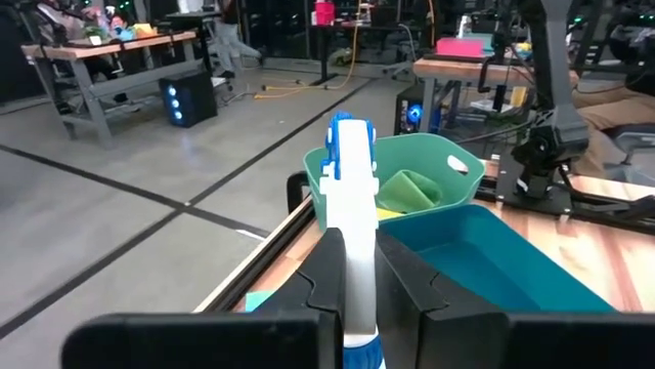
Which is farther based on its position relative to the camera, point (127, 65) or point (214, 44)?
point (214, 44)

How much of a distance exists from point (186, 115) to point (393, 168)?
3122mm

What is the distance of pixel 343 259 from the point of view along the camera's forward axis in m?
0.082

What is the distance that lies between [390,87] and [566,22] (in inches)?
158.52

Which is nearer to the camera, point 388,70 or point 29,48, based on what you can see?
point 29,48

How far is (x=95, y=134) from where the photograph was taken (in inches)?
129.37

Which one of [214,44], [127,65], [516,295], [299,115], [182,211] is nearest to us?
[516,295]

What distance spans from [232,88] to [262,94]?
1.433 feet

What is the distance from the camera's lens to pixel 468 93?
3042 mm

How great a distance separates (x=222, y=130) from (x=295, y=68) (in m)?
2.473

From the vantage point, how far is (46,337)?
138.6 centimetres

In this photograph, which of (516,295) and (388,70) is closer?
(516,295)

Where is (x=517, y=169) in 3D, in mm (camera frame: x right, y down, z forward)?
(399, -38, 700)

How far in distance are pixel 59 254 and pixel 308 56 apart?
4.448 m

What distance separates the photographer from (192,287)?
5.193 feet

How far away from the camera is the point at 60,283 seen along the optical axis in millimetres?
1642

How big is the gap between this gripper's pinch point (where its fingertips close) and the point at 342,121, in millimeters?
45

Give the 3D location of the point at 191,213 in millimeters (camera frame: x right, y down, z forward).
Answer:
(-877, 165, 2109)

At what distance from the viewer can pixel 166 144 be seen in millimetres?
3048

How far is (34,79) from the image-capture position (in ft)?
12.408

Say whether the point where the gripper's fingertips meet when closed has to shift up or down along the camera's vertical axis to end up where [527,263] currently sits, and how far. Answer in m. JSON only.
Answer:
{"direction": "down", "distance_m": 0.084}

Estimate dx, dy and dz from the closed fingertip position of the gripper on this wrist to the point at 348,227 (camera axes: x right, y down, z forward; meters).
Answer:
(-0.004, -0.007, -0.004)

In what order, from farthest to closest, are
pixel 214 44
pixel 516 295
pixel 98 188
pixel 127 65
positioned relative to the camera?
pixel 214 44 → pixel 127 65 → pixel 98 188 → pixel 516 295

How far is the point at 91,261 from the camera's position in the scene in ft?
5.802

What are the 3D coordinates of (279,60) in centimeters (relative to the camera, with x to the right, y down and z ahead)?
(-83.1, -211.9, 553.8)

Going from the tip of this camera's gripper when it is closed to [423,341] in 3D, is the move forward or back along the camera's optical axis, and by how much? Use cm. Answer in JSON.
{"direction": "back", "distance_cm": 5.2}

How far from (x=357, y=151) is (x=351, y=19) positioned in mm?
4697
